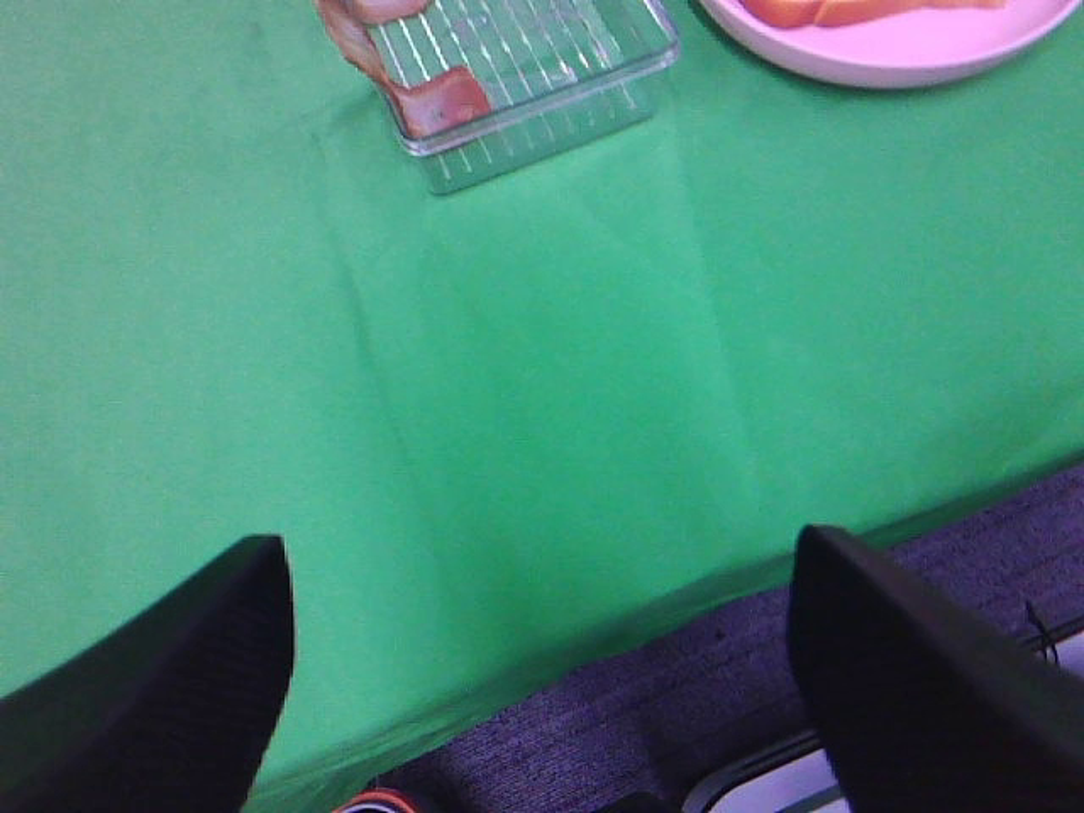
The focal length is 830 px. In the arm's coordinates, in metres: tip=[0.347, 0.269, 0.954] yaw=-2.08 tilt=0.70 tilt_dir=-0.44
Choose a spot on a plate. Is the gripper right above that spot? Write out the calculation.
Plate: pixel (927, 46)
Going straight down, the gripper lands at: (556, 634)
Error right in the picture ≈ 0.184 m
Error up in the picture ≈ 0.282 m
Picture right, in the arm's axes = (cos(yaw), sin(yaw)) = (cos(-2.08), sin(-2.08)) = (-0.487, -0.873)
Picture up, in the arm's axes = (-sin(yaw), cos(yaw)) = (0.873, -0.487)
Move = error right × picture right + error up × picture up = 0.184 × (-0.487, -0.873) + 0.282 × (0.873, -0.487) = (0.157, -0.298) m
Goal = tip + move = (0.347, 0.269) + (0.157, -0.298) = (0.504, -0.029) m
Length of the move = √(0.157² + (-0.298)²) = 0.337 m
Lined up (within 0.02 m)? 0.337 ≥ 0.02, so no
